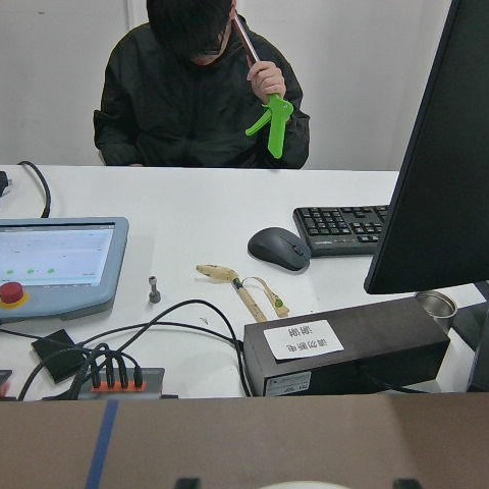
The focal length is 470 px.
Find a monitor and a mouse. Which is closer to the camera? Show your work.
Monitor: at (486, 199), depth ≈ 44.7 cm
Mouse: at (276, 245), depth ≈ 75.4 cm
Depths: 44.7 < 75.4
Answer: monitor
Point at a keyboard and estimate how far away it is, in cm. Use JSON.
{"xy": [334, 231], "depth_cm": 81.5}
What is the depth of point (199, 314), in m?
0.658
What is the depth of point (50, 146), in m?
2.237
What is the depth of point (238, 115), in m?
1.254
